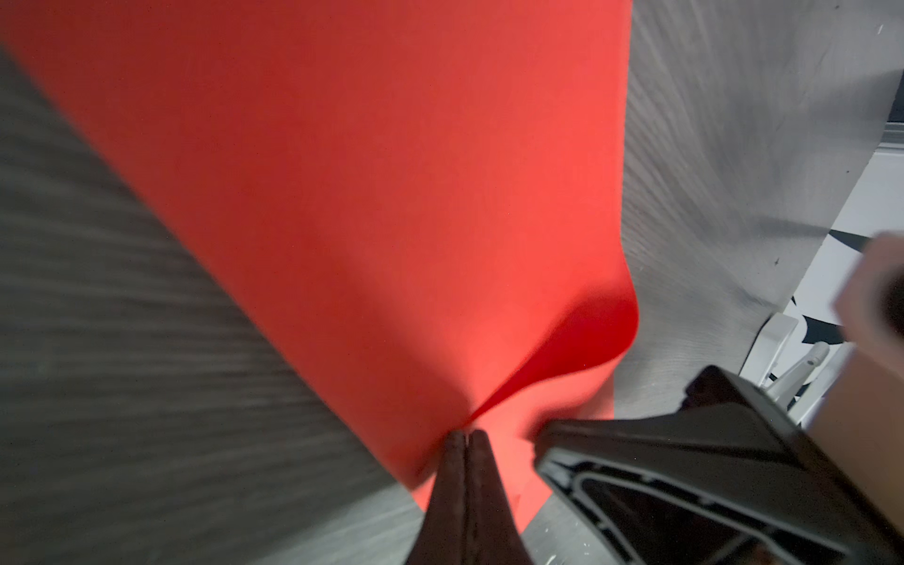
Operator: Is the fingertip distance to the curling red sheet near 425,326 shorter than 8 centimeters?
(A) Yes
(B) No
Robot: (A) Yes
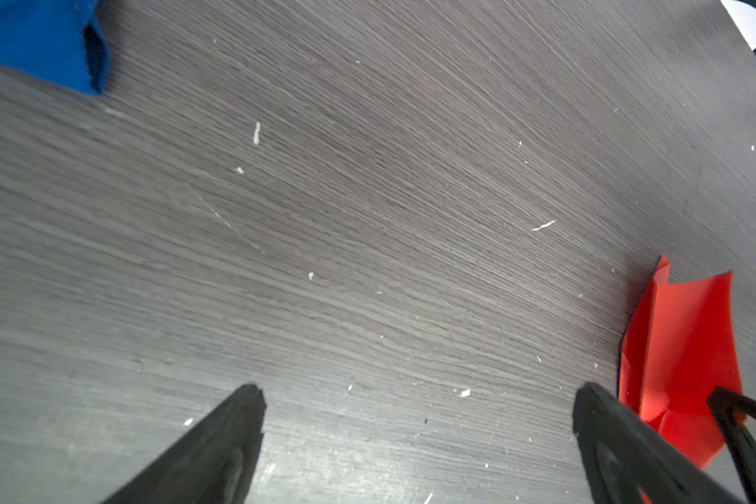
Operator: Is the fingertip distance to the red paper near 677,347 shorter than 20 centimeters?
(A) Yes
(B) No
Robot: (B) No
